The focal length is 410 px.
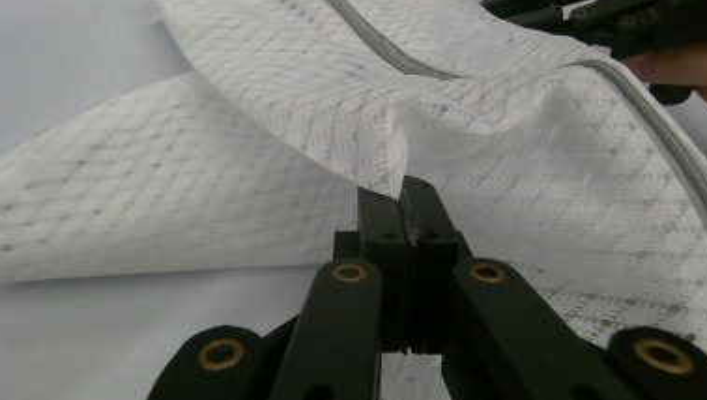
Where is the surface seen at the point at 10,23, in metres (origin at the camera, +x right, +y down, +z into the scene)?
(-0.113, -0.058, 0.133)

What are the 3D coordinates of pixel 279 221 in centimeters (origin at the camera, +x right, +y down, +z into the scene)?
(-2.5, 0.7, 13.8)

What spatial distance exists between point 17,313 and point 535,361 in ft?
0.413

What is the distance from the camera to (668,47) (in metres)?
0.200

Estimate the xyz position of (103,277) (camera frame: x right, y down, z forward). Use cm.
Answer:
(-7.4, 2.3, 11.9)

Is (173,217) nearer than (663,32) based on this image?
Yes

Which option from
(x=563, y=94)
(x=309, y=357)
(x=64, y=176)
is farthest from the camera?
(x=563, y=94)

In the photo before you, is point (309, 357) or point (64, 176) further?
point (64, 176)

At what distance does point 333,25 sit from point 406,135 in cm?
9.6

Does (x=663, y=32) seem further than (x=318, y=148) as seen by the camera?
Yes

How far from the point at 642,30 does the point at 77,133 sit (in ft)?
0.779

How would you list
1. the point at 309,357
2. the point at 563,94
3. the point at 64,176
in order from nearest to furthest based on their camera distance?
the point at 309,357 → the point at 64,176 → the point at 563,94

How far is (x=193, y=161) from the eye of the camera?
0.129 metres

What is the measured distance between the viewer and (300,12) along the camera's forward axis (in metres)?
0.186

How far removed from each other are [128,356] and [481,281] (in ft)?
0.329

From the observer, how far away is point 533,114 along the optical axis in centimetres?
13.3

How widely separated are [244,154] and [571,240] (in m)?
0.109

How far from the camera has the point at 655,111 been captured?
0.399 ft

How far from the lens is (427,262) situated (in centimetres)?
8.2

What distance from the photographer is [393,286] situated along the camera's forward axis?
0.270ft

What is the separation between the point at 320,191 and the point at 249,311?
4.6 centimetres

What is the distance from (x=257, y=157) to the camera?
141mm

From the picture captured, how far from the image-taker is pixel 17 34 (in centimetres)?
13.2
